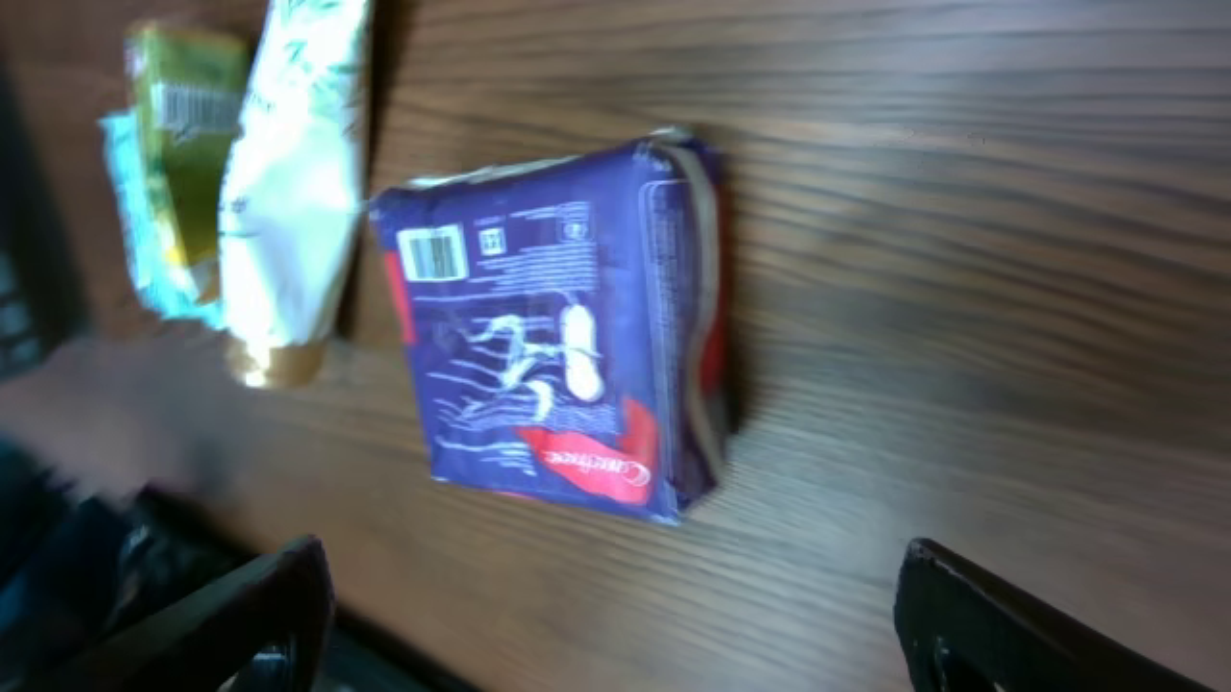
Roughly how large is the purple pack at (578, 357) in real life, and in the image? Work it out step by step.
Actual span ≈ 12.3 cm
Opposite edges: (539, 162), (609, 512)
Span in pixels = √((609 − 539)² + (512 − 162)²) = 357 px
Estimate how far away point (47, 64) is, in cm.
42.4
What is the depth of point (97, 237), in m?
0.473
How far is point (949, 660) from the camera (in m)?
0.082
